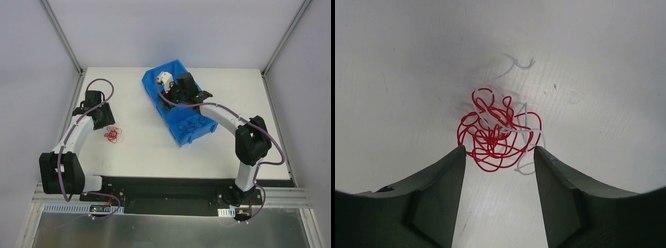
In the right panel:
### Guess how far the spot at (478, 43) is from the lens.
Options: 6.3 cm | 20.6 cm | 11.4 cm
20.6 cm

### please estimate depth for the spot at (462, 8)
Options: 46.7 cm | 72.5 cm | 30.1 cm | 19.4 cm
19.4 cm

### Quick one: depth of the spot at (403, 31)?
Options: 29.7 cm | 45.0 cm | 19.6 cm
19.6 cm

### which is nearer, the spot at (548, 47) or the spot at (587, 131)
Options: the spot at (587, 131) | the spot at (548, 47)
the spot at (548, 47)

### Find the depth of the spot at (465, 176).
Options: 16.1 cm | 42.7 cm | 26.2 cm | 69.7 cm
26.2 cm

### please estimate depth for the spot at (607, 120)
Options: 7.2 cm | 25.3 cm | 13.5 cm
25.3 cm

### Work out how far the spot at (403, 31) is from the spot at (462, 8).
Options: 6.0 cm | 4.1 cm
6.0 cm

